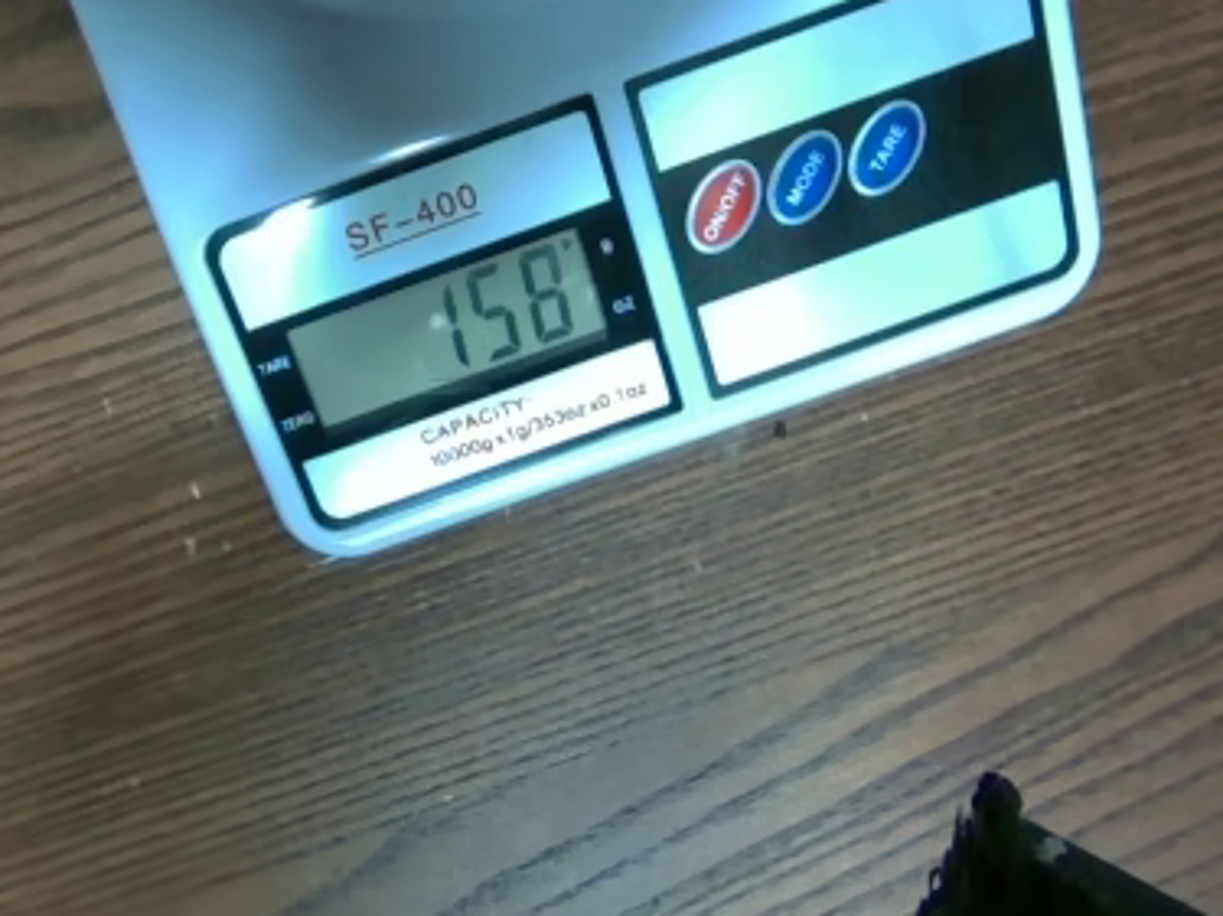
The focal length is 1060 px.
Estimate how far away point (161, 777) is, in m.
0.214
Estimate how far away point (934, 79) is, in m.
0.174
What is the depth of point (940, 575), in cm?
21.0
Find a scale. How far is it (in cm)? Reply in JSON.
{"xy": [578, 210], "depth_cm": 17.6}
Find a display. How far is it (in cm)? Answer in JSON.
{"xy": [507, 308], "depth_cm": 18.1}
